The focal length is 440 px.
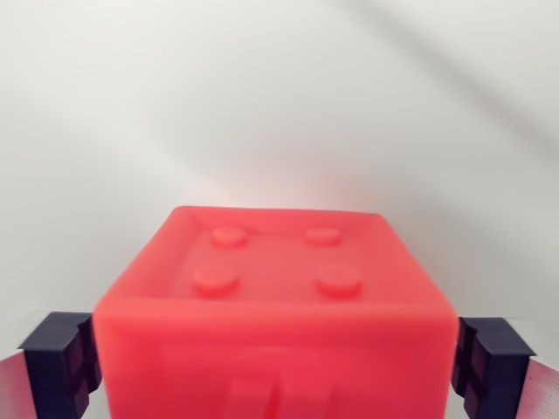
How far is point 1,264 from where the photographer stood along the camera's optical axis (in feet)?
0.36

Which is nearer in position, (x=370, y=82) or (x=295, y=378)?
(x=295, y=378)

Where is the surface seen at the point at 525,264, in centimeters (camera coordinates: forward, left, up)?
(11.3, -6.0, -1.4)

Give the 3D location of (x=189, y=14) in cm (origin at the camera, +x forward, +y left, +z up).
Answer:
(9.6, 2.1, 4.2)

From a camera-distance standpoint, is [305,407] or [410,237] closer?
[305,407]

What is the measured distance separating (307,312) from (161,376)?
25 millimetres

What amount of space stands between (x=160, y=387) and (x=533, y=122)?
0.317ft

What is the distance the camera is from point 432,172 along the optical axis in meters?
0.11

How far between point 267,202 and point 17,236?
6.2 centimetres

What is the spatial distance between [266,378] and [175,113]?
0.06 metres

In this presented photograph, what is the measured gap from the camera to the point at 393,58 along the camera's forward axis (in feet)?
0.32

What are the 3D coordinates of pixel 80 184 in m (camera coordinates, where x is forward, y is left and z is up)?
(0.106, 0.049, 0.006)

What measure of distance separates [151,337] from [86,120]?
58mm

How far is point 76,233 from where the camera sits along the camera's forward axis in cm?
10.9

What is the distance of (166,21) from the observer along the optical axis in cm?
9.6

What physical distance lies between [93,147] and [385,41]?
7.0cm

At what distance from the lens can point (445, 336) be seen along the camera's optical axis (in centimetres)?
7.0

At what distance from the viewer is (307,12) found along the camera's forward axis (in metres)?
0.10

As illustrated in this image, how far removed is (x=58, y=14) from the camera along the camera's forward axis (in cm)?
9.5

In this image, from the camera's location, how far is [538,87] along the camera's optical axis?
10.1 centimetres
